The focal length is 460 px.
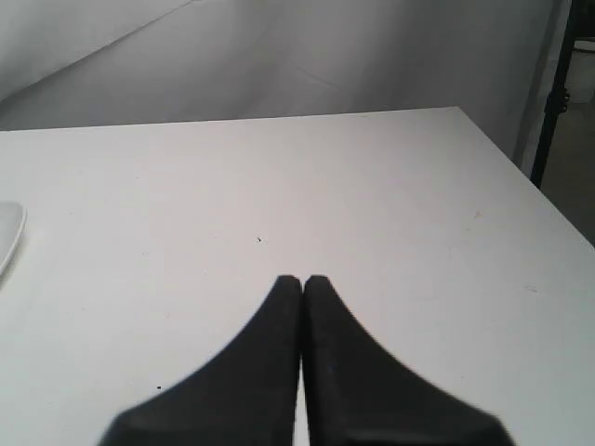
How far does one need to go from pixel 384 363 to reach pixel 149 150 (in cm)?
56.7

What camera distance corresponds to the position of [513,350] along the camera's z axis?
1.069 ft

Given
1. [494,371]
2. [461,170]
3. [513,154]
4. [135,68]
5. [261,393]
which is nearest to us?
[261,393]

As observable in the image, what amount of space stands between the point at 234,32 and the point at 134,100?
0.768 feet

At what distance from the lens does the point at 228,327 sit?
0.349 m

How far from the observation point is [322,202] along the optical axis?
0.488 metres

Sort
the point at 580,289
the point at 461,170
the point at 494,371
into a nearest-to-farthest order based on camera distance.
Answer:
the point at 494,371 < the point at 580,289 < the point at 461,170

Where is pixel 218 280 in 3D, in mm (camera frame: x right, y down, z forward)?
(-67, 65, 392)

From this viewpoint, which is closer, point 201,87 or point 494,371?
point 494,371

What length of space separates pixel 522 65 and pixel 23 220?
2.882 feet

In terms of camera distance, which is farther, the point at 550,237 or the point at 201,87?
the point at 201,87

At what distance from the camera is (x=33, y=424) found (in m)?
0.287

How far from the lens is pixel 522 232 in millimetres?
437

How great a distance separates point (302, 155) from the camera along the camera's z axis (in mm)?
575

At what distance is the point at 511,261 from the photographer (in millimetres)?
404

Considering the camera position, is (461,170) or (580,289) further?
(461,170)

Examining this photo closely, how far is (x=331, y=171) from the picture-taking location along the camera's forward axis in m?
0.541

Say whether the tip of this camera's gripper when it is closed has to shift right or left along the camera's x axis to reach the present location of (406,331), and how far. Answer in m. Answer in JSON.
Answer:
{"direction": "right", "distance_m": 0.081}

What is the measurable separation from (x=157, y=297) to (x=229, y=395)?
33.5 centimetres

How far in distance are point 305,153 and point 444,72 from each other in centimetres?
45.8

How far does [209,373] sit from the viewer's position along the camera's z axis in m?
0.070

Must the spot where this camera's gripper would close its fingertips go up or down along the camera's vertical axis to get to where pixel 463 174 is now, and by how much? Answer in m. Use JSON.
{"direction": "up", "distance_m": 0.068}

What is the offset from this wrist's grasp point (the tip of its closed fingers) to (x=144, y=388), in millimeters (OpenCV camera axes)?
(-102, 89, 187)

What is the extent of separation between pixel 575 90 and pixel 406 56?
7.338 ft

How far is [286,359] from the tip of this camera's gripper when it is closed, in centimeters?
4.5

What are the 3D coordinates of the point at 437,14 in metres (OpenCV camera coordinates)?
(0.255, -0.343, 0.834)

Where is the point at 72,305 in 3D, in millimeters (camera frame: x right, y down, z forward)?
(-180, 81, 371)
